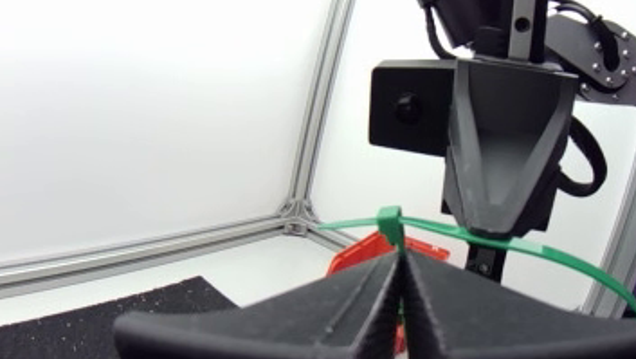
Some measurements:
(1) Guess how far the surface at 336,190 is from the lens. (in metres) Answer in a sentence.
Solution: The surface at 336,190 sits about 0.974 metres away.
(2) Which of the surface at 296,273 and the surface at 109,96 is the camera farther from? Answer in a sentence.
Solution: That's the surface at 296,273.
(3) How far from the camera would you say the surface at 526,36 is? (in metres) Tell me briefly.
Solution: About 0.141 metres.
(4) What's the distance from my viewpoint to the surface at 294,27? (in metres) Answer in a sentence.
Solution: That's 0.859 metres.
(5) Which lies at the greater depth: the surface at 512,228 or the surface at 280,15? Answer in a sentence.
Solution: The surface at 280,15 is further away.
